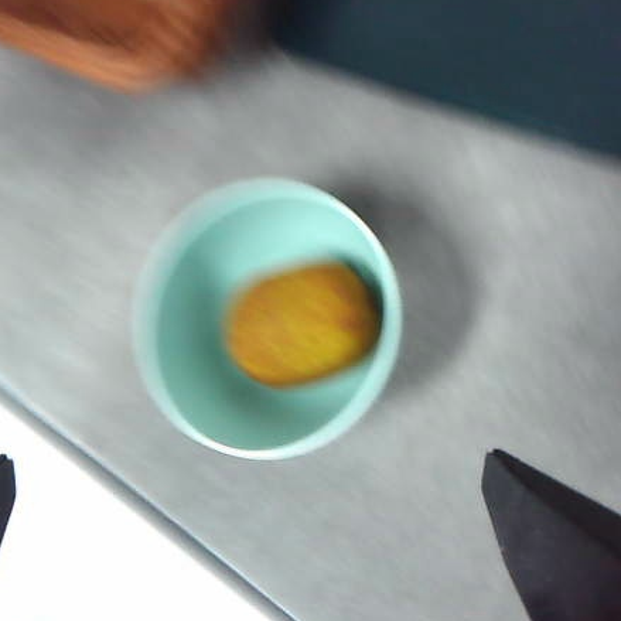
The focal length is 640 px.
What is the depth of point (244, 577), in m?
0.32
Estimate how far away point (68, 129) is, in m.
0.41
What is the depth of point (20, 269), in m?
0.41
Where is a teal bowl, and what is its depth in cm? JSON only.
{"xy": [248, 229], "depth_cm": 29.9}
